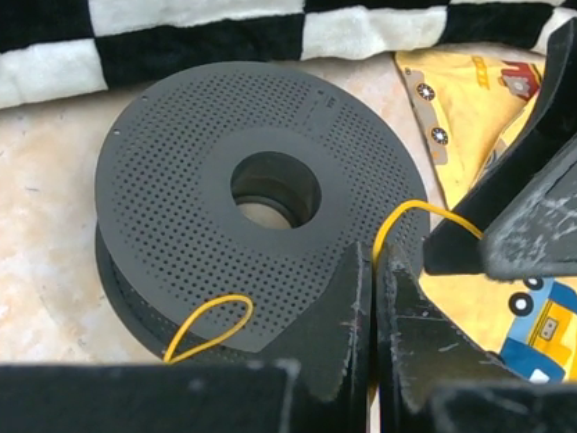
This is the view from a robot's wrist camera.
what depth is the spot at pixel column 524, row 153 at
Options: 20.7 cm | 10.7 cm
20.7 cm
closer to camera: the spot at pixel column 240, row 355 or the spot at pixel column 475, row 326?
Options: the spot at pixel column 240, row 355 | the spot at pixel column 475, row 326
the spot at pixel column 240, row 355
Of the spot at pixel column 31, row 15 and the spot at pixel column 408, row 312, which is a longer way from the camera?
Options: the spot at pixel column 408, row 312 | the spot at pixel column 31, row 15
the spot at pixel column 31, row 15
